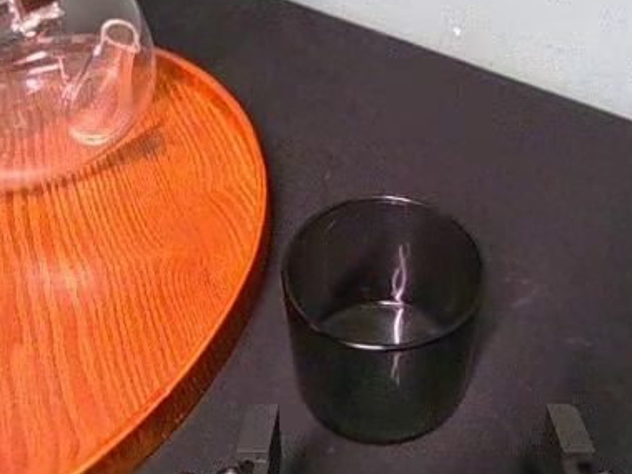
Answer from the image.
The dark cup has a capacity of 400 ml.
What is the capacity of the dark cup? 400 ml
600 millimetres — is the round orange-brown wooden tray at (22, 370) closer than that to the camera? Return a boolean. True
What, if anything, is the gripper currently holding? The gripper does not appear to be holding anything.
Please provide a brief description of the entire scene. A dark, translucent glass cup stands empty on a black surface, with the tips of a gripper visible at the lower edge of the photo. To the left is a round orange-brown tray with a wood-grain pattern, on which a clear glass vessel rests. A pale surface is visible in the upper right corner.
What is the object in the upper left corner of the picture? A rounded, clear glass vessel
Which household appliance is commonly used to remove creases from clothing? An iron
